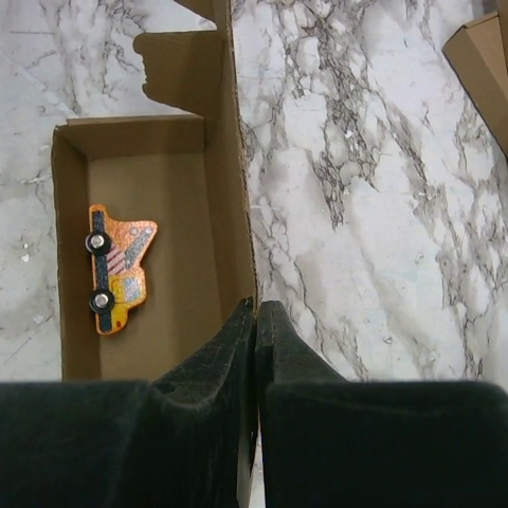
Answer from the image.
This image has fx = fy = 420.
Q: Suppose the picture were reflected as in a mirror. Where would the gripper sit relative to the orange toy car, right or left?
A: left
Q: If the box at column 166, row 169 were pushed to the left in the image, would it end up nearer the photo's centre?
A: no
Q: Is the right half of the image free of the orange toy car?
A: yes
